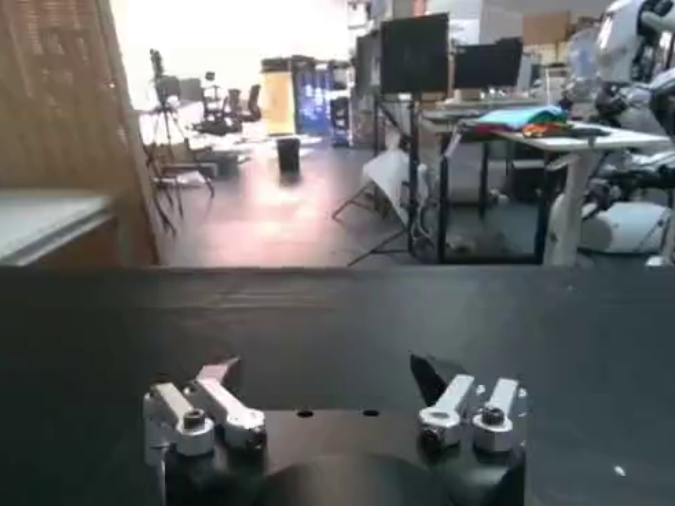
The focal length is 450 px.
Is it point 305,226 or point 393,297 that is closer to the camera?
point 393,297

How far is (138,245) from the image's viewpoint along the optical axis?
1209mm

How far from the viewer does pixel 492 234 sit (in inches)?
124.89

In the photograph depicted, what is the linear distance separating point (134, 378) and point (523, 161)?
4013 mm

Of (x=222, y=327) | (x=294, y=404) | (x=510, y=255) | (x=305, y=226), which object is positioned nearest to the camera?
(x=294, y=404)

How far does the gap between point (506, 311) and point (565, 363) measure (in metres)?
0.10

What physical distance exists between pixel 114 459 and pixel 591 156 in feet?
5.37

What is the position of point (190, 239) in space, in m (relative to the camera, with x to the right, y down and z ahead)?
(-1.123, -0.099, 3.354)

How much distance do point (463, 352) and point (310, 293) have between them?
0.671 ft

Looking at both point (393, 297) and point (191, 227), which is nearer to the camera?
point (393, 297)

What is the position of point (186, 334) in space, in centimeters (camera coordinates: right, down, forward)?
(-16.6, 9.0, 48.0)

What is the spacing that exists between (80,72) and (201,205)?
10.086ft

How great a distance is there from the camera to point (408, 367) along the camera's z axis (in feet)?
1.35

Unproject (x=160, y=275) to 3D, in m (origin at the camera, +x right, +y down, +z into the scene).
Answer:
(-0.255, 0.033, 0.627)

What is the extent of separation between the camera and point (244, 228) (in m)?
3.56

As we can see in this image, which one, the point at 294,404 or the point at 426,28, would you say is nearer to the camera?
the point at 294,404

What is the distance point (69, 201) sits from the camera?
3.693ft

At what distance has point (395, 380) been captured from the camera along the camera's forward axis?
1.299 feet

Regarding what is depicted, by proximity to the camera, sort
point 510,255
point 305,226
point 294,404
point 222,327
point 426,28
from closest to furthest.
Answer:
1. point 294,404
2. point 222,327
3. point 426,28
4. point 510,255
5. point 305,226

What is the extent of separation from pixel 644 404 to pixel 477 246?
8.811 ft

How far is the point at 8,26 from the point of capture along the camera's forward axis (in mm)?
1213

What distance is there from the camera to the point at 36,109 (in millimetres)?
1284

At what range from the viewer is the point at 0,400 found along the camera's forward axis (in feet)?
1.25
